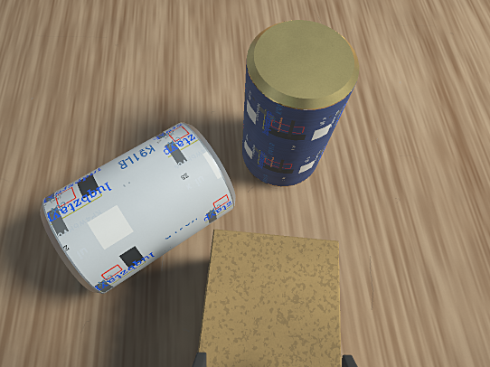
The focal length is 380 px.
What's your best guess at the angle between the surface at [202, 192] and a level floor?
~44 deg
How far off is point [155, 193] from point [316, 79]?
~4.6 inches
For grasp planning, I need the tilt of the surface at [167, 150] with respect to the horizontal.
~13 deg
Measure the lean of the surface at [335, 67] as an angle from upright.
~90 deg
